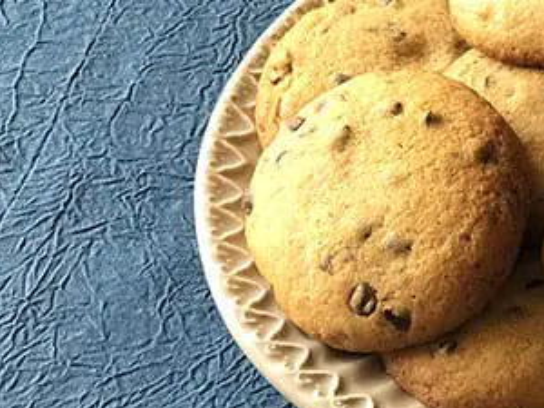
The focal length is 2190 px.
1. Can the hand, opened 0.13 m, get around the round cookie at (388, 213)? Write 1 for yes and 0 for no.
1
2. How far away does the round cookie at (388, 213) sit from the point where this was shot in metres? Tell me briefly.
From the viewpoint of this photo, the round cookie at (388, 213) is 0.530 m away.
